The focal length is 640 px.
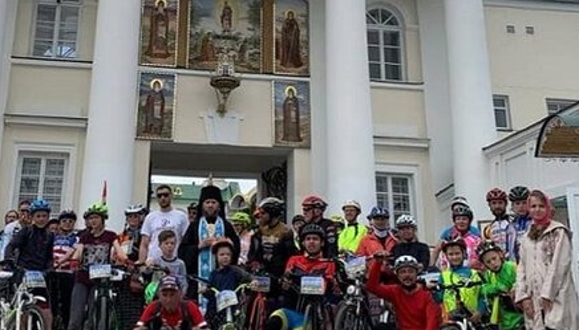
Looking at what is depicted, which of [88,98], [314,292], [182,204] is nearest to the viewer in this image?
[314,292]

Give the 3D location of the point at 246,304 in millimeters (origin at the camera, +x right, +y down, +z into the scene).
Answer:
(-469, 1495, 6886)

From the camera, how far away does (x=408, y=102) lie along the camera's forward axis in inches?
684

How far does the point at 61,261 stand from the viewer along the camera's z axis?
7.75 m

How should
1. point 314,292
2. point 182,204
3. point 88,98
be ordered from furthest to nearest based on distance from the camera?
point 182,204 → point 88,98 → point 314,292

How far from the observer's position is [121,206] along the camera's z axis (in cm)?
1355

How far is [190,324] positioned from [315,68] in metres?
12.2

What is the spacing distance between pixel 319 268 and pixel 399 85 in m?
11.6

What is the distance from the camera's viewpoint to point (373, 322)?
675cm

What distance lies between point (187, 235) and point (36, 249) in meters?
1.80

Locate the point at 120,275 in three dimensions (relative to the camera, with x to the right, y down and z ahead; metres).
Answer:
(-1.82, 1.18, 6.76)

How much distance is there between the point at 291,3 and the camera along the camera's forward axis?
17.5 meters

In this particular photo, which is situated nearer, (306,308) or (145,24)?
(306,308)

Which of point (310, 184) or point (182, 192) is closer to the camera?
point (310, 184)

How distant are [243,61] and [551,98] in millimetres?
8871

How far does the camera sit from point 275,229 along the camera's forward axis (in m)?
7.22

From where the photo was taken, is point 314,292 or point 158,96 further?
point 158,96

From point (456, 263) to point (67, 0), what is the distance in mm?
13136

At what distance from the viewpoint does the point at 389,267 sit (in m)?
6.80

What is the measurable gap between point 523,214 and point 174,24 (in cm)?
1132

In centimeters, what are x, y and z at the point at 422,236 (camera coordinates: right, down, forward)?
(333, 180, 1645)

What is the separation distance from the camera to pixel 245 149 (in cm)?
1639

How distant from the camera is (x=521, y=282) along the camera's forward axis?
5544mm
